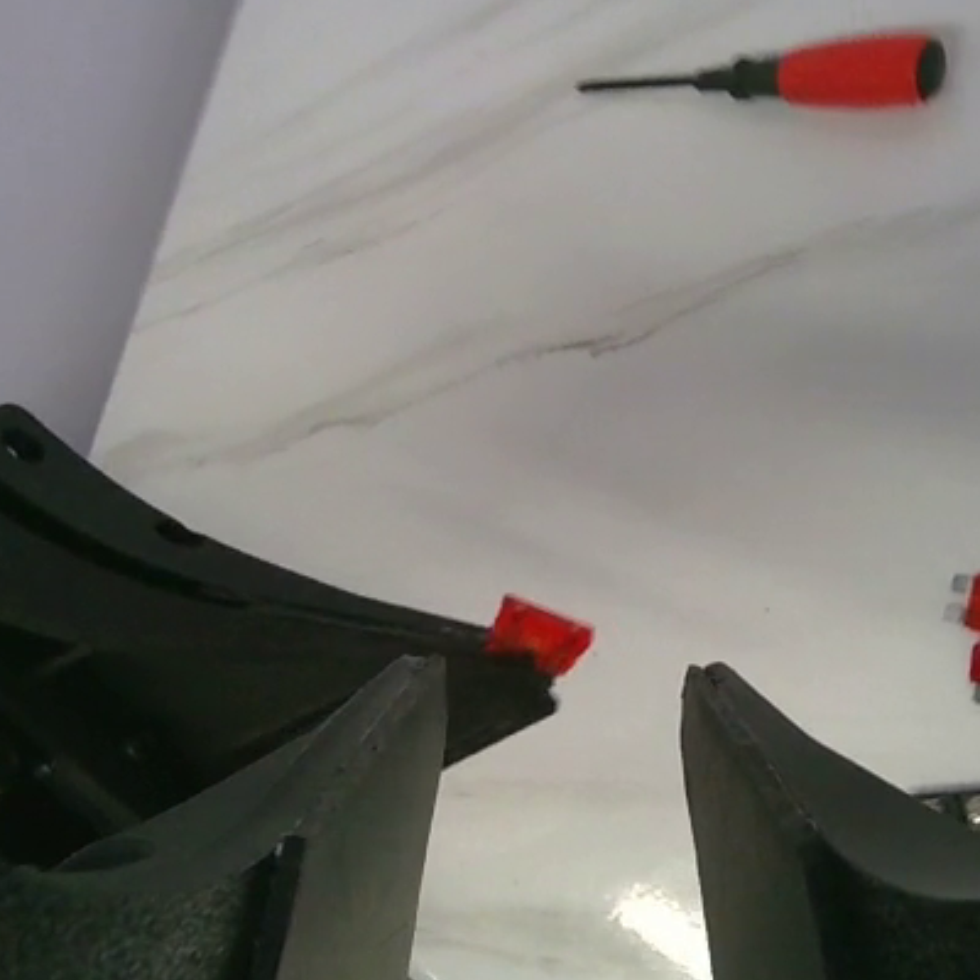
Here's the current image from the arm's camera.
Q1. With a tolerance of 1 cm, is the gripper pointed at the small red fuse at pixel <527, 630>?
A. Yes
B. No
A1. B

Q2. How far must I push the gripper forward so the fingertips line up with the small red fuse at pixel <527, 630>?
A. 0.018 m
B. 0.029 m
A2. B

